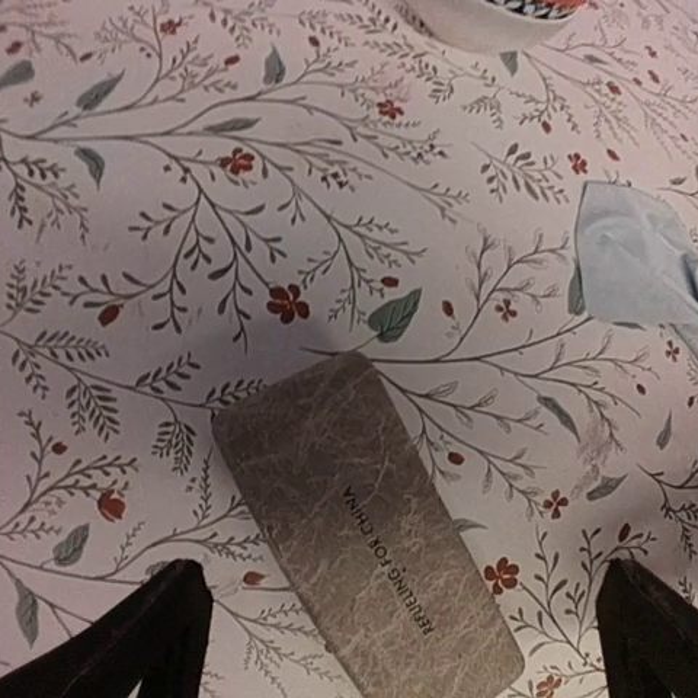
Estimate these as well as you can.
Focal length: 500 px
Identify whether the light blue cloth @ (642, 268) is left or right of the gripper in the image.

right

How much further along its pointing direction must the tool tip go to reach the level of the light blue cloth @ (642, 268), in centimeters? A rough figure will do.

21

